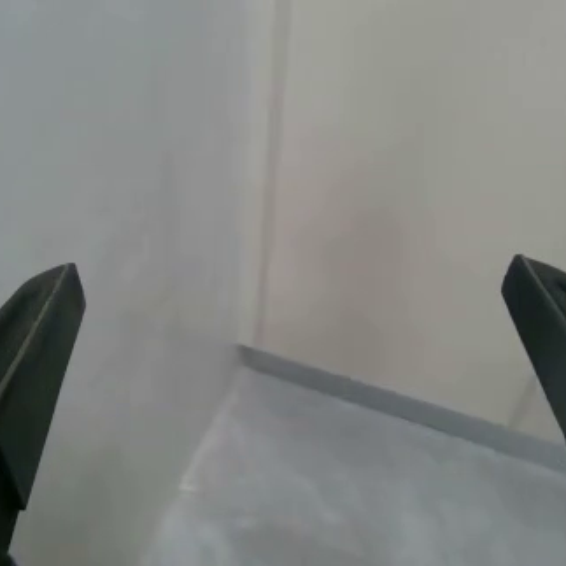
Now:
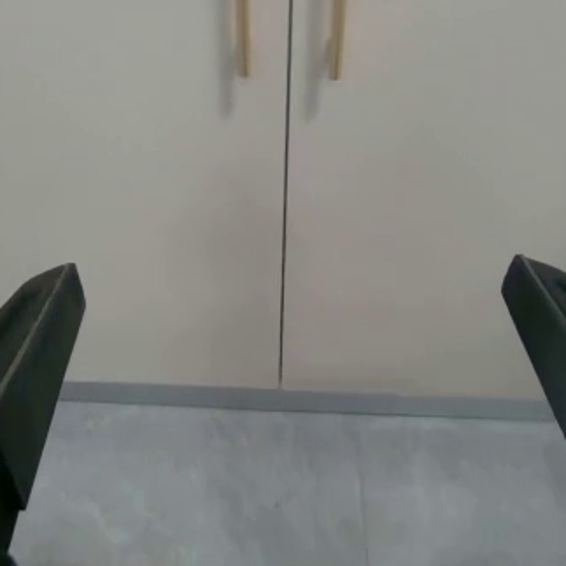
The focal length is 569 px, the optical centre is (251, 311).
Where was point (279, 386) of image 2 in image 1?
[509, 424]
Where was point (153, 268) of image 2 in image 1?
[443, 291]
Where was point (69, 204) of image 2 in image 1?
[393, 219]
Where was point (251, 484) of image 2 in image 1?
[458, 507]
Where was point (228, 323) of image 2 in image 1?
[490, 356]
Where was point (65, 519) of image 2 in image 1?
[287, 489]
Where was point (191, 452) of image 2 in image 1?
[404, 461]
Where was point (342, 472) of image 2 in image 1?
[548, 521]
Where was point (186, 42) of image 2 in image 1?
out of view
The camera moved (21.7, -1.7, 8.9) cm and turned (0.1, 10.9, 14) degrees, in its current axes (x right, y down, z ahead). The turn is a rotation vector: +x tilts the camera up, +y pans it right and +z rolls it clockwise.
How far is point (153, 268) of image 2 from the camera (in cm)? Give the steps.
In image 1: (443, 291)
Lens distortion: small
Corrected for the turn = (443, 291) rotated by (-0.1, -10.9, -14) degrees = (320, 262)
Disparity in x = 320 − 153 = 167 px
Pixels from centre = 320 − 251 = 69 px
Depth = (focal length × move right − pixels from centre × move ahead) ÷ disparity = (569 × 21.7 − 69 × 8.9) ÷ 167 = (12347.3 − 614.1) ÷ 167 = 11733.2 ÷ 167 = 70.3 cm
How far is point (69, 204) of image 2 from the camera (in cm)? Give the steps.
In image 1: (393, 219)
Lens distortion: small
Corrected for the turn = (393, 219) rotated by (-0.1, -10.9, -14) degrees = (258, 204)
Disparity in x = 258 − 69 = 189 px
Pixels from centre = 258 − 251 = 7 px
Depth = (focal length × move right − pixels from centre × move ahead) ÷ disparity = (569 × 21.7 − 7 × 8.9) ÷ 189 = (12347.3 − 62.3) ÷ 189 = 12285 ÷ 189 = 65.0 cm
